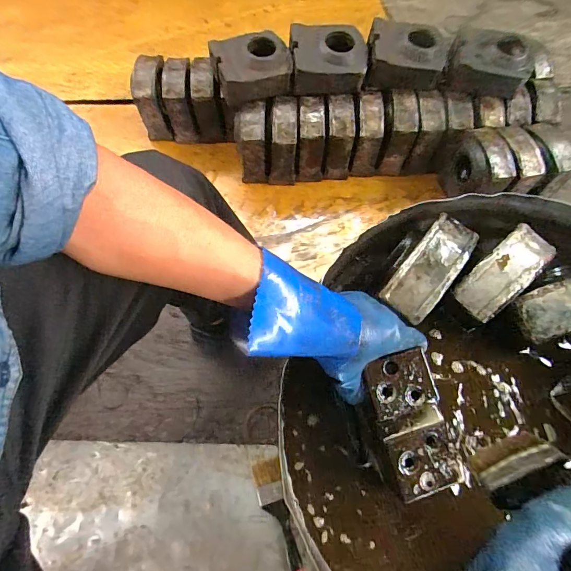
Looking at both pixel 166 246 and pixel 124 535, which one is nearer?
pixel 166 246

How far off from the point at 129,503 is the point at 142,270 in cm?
61.2

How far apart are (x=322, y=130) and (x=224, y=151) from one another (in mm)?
336

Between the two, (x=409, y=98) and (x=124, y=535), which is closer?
(x=124, y=535)

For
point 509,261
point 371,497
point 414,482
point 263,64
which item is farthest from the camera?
point 263,64

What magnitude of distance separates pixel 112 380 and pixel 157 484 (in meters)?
0.239

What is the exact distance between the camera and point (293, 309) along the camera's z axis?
12.94 inches

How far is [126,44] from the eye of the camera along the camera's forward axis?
128.1 centimetres

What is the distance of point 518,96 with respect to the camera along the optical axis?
946 millimetres

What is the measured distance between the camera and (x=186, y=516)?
692 mm

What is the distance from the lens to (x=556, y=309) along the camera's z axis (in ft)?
1.508

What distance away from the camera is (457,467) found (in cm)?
38.8

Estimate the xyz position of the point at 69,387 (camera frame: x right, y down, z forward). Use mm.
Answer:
(-234, 110, 399)

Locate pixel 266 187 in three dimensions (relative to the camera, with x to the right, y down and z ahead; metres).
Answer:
(-0.054, -0.284, 1.064)

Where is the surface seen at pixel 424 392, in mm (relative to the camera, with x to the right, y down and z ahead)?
(151, 116, 400)

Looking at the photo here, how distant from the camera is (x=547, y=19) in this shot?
1420 millimetres

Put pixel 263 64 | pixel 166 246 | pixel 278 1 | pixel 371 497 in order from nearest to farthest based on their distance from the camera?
pixel 166 246, pixel 371 497, pixel 263 64, pixel 278 1

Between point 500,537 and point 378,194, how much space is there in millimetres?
922

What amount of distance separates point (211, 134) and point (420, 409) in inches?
37.97

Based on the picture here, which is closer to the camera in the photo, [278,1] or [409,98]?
[409,98]

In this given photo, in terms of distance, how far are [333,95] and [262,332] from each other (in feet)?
2.772

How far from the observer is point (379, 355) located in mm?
392

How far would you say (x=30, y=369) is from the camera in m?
0.382
